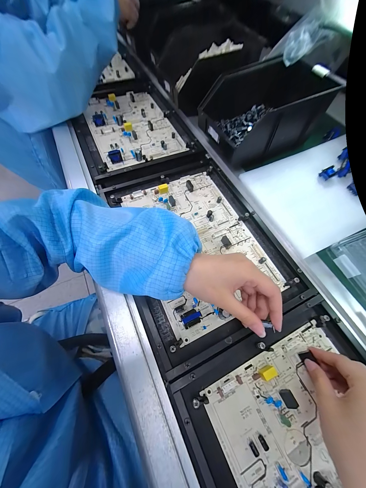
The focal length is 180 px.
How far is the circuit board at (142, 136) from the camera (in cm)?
47.1
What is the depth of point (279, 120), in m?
0.33
